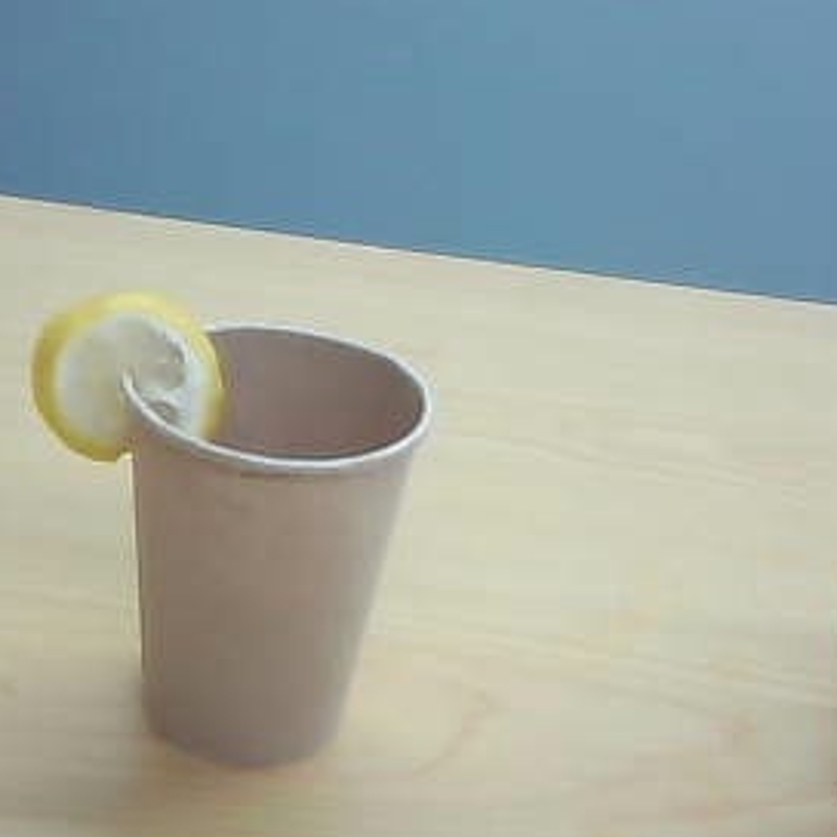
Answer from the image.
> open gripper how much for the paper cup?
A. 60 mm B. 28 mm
A. 60 mm
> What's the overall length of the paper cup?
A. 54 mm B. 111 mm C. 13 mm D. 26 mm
B. 111 mm
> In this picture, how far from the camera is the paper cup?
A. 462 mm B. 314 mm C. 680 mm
B. 314 mm
